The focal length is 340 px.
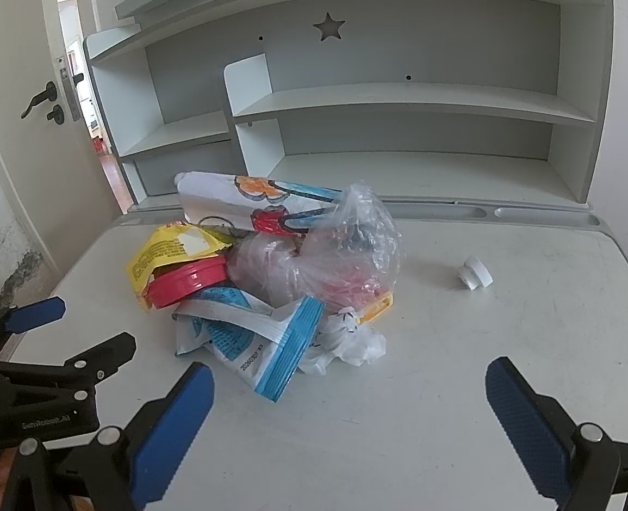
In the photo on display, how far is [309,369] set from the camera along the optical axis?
0.794 ft

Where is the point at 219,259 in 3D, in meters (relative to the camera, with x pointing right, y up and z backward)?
(-0.081, -0.003, -0.280)

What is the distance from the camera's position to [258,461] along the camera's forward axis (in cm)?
19.7

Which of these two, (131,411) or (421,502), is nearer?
(421,502)

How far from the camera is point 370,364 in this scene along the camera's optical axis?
24.3 centimetres

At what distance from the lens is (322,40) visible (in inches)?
17.87

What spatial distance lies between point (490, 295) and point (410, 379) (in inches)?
4.49

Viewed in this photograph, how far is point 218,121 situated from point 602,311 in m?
0.583

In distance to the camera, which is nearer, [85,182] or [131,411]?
[131,411]

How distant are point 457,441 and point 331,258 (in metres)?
0.163

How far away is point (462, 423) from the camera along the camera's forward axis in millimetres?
189

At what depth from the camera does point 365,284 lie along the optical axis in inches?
9.79

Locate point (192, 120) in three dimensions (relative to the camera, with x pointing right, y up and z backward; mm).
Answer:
(-234, 254, -566)

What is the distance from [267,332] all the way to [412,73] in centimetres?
45.0

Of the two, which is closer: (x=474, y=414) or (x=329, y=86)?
(x=474, y=414)

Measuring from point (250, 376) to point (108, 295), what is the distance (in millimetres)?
285

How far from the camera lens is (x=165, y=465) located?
0.069 m

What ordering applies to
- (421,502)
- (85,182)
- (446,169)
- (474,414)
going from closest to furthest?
(421,502) → (474,414) → (446,169) → (85,182)

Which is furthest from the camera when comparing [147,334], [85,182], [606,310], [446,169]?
[85,182]

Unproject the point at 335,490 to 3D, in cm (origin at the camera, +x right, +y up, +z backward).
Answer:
(0.9, -14.7, -17.3)

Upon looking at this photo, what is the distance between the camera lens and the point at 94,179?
685 millimetres

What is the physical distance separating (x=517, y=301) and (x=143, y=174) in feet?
2.014

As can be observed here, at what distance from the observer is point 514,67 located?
15.35 inches
